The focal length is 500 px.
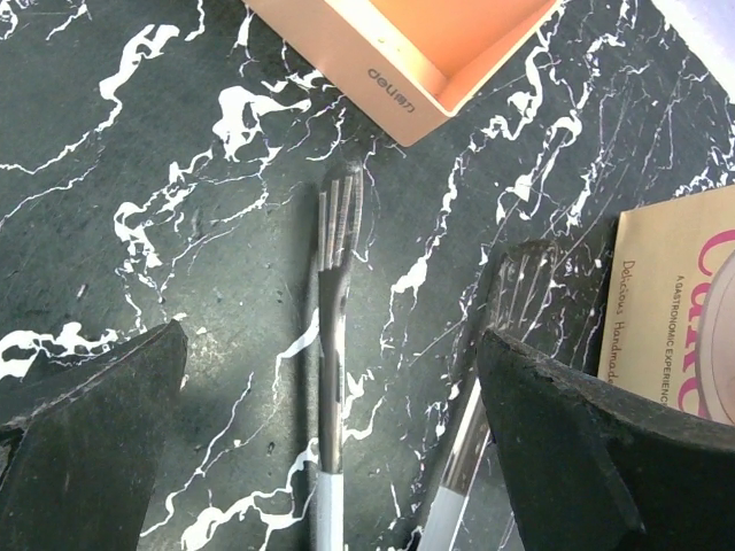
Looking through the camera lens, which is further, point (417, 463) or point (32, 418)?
point (417, 463)

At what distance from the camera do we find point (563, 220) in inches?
13.58

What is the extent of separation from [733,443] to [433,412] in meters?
0.212

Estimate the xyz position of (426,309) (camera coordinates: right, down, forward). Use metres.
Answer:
(0.033, 0.019, 0.280)

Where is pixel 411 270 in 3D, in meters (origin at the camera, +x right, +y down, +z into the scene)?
(0.024, -0.003, 0.280)

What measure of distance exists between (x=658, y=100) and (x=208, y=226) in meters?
0.389

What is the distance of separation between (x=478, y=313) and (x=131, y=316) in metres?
0.190

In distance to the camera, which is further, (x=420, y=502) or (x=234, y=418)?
(x=420, y=502)

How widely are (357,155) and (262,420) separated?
14.9 centimetres

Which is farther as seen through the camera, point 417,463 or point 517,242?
point 517,242

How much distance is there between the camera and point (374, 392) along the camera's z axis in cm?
25.7

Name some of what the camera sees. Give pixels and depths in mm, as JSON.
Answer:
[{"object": "fork-tipped metal utensil", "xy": [337, 264], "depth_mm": 258}, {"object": "black marbled table", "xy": [29, 172], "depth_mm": 197}]

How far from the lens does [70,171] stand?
205mm

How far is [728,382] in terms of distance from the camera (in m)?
0.255

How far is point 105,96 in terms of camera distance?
21.6cm

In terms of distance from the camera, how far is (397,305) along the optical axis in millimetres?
272

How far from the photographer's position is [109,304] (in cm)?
20.4

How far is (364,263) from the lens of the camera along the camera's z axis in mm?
266
